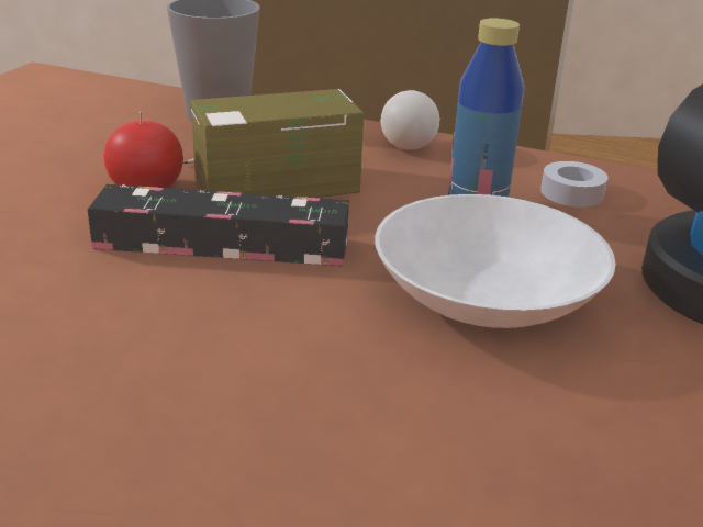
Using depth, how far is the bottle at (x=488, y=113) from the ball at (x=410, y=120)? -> 14.5 cm.
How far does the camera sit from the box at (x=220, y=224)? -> 63.3 cm.
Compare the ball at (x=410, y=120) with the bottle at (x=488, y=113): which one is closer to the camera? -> The bottle.
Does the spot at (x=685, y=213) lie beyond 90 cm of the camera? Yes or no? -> No.
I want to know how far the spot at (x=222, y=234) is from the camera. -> 63.7 cm.
